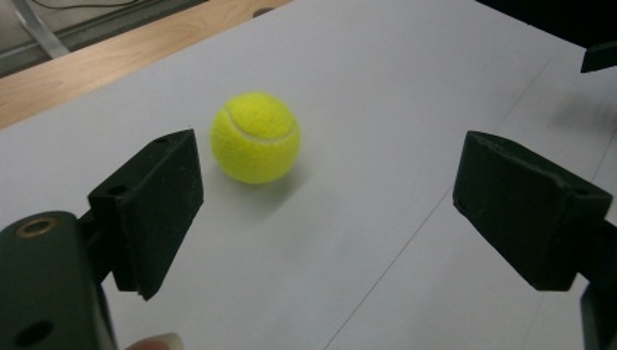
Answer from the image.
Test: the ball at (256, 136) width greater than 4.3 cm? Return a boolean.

true

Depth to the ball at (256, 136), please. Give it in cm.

20.5 cm

